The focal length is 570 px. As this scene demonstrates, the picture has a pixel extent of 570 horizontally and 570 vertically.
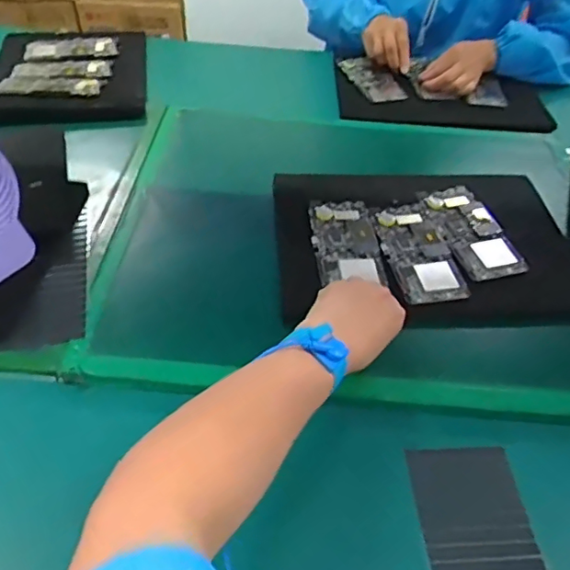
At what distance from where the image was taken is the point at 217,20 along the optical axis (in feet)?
5.51

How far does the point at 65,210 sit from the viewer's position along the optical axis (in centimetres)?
69.7

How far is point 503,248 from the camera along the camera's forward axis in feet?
2.03

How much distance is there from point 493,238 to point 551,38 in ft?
1.48

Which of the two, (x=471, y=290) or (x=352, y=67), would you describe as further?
(x=352, y=67)

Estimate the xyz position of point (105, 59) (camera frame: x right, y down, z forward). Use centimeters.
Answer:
(-29.4, -36.9, 93.6)

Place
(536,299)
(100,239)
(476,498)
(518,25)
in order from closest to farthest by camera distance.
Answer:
(476,498), (536,299), (100,239), (518,25)

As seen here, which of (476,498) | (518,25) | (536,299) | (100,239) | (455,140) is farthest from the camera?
(518,25)

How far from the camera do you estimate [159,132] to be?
2.669 feet

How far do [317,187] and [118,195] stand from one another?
0.25m

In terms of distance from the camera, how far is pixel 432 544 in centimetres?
44.6

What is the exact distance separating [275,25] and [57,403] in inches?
50.48

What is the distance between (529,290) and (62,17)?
1.38 m

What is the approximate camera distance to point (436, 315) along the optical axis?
0.59 metres

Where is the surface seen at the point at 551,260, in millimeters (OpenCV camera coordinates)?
(287, -26, 617)

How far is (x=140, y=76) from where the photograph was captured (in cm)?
91.9

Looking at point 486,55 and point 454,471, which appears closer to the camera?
point 454,471

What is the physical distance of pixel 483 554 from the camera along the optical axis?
1.450 ft

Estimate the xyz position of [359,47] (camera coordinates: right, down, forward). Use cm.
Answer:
(12.6, -40.4, 97.3)

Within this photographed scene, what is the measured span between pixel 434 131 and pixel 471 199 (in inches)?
7.27

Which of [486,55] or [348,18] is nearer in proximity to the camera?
[486,55]

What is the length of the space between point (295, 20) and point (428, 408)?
1.22 metres

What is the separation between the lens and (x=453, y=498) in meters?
0.47
